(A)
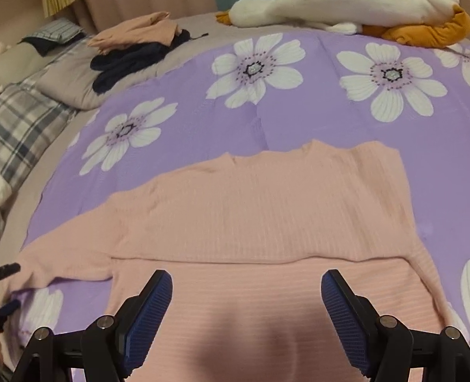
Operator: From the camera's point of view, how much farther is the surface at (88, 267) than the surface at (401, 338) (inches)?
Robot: around 8 inches
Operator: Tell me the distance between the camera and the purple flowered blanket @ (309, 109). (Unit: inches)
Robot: around 15 inches
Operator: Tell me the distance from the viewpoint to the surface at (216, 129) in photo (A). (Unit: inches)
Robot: around 16 inches
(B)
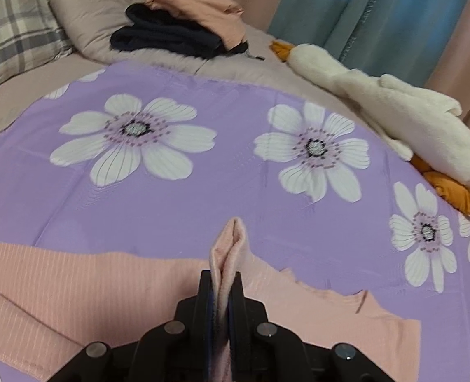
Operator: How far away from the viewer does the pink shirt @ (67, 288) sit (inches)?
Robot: around 7 inches
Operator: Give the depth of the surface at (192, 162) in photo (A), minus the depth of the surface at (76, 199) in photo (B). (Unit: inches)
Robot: 5 inches
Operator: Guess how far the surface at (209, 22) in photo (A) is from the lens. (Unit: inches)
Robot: around 34 inches
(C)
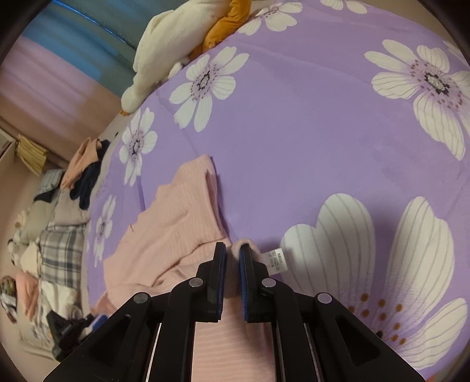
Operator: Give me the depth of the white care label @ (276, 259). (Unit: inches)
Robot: around 6 inches
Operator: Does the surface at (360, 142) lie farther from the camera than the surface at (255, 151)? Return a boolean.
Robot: false
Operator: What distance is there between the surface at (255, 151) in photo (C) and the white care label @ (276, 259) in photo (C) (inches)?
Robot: around 5 inches
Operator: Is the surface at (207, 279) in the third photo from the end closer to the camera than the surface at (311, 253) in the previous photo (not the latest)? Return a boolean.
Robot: true
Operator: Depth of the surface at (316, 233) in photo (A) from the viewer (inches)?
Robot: around 9 inches
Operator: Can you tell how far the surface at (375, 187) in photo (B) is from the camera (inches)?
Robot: around 17 inches
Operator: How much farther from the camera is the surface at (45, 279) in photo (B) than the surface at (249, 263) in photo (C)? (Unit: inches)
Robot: 3 inches
